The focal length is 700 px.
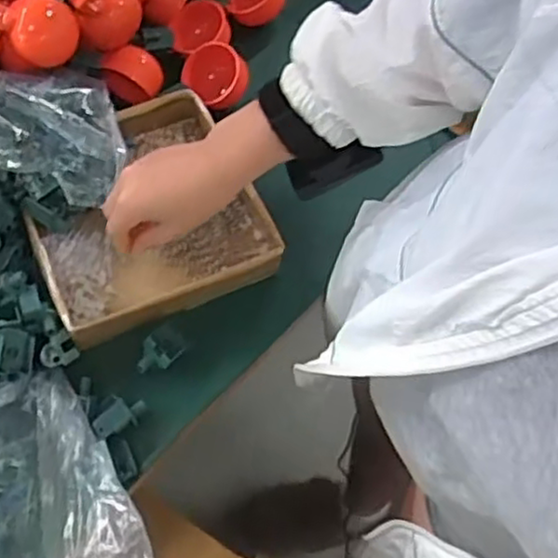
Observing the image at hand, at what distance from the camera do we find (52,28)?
22.29 inches

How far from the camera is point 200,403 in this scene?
1.918 ft

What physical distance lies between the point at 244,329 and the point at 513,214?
0.347m

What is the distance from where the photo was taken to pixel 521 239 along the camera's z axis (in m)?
0.288

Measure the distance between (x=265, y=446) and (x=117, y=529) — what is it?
0.819 metres

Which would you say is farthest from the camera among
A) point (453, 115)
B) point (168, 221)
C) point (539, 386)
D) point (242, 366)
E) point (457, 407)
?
point (242, 366)

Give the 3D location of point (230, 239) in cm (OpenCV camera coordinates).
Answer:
(-4.3, -3.5, 61.8)

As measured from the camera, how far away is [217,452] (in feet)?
4.236

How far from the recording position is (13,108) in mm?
539

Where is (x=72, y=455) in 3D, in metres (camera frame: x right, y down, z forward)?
(-0.151, 0.128, 0.516)

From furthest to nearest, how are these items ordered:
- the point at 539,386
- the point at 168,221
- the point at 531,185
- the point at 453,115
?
1. the point at 168,221
2. the point at 453,115
3. the point at 539,386
4. the point at 531,185

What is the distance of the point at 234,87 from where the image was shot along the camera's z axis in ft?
2.201

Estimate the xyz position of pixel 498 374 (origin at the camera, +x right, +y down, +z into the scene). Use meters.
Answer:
(0.094, 0.040, 0.328)

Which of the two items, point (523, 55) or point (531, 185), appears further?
point (523, 55)

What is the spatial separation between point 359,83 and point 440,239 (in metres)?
0.144

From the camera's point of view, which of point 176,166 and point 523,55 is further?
point 176,166

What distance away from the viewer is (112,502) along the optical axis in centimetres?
50.7

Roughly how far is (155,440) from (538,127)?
1.285ft

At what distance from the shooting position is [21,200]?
1.847 ft

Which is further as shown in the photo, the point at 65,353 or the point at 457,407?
the point at 65,353

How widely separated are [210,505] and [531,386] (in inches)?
40.75

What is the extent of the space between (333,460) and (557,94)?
3.591 ft

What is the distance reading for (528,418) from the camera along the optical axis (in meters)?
0.332
